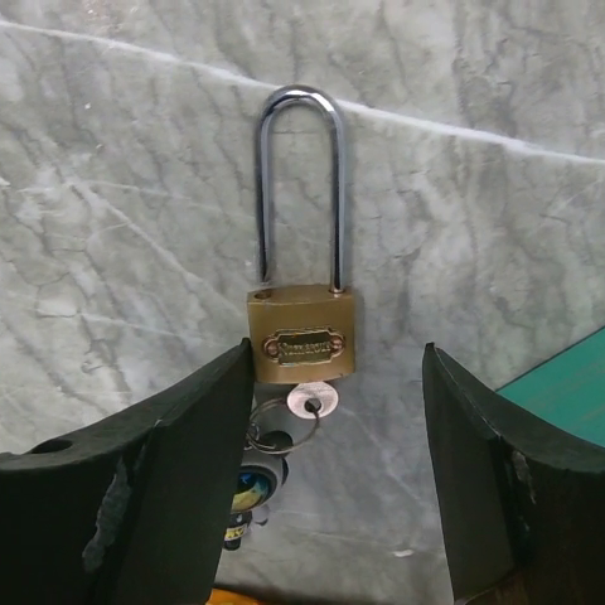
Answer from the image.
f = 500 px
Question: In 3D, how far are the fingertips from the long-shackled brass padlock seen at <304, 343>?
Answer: 1.3 cm

